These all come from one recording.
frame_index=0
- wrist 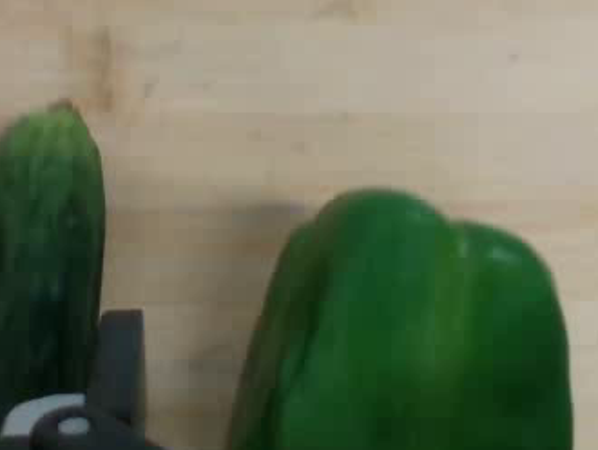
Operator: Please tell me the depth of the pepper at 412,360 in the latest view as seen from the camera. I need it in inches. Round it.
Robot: approximately 8 inches
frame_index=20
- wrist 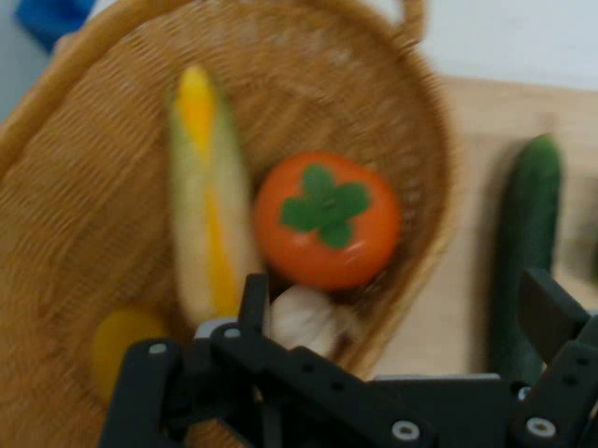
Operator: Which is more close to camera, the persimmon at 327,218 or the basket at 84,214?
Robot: the persimmon
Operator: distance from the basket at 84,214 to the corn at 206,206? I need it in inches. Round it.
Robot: approximately 4 inches
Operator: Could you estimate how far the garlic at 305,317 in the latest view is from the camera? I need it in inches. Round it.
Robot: approximately 13 inches
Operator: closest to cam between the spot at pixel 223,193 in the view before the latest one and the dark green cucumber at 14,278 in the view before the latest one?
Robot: the dark green cucumber at 14,278 in the view before the latest one
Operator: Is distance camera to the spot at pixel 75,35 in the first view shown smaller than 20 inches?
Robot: yes
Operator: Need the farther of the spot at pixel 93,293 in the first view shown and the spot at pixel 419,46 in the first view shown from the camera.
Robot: the spot at pixel 419,46 in the first view shown
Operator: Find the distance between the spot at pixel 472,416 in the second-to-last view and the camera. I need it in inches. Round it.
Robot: approximately 8 inches
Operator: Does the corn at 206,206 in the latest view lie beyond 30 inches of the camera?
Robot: no
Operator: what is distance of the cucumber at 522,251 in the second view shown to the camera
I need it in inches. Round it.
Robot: approximately 14 inches
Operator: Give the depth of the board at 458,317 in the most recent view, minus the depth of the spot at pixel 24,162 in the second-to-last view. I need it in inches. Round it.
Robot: 5 inches
